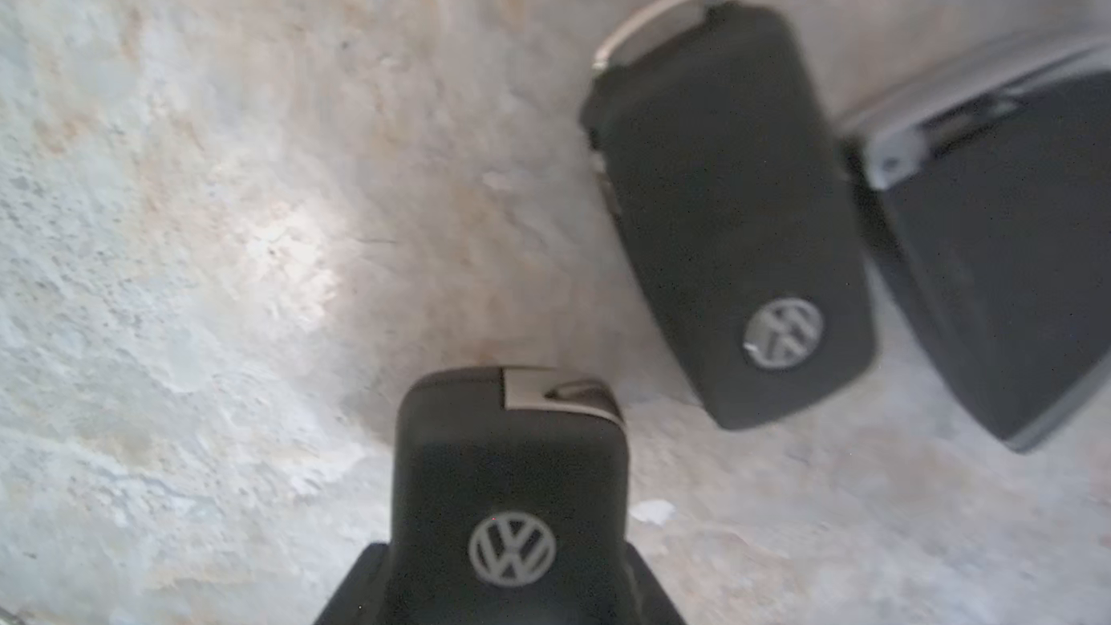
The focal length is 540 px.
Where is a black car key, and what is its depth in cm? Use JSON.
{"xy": [725, 185], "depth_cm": 7.7}
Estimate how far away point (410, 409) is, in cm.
8.0
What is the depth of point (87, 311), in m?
0.095
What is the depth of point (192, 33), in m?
0.081
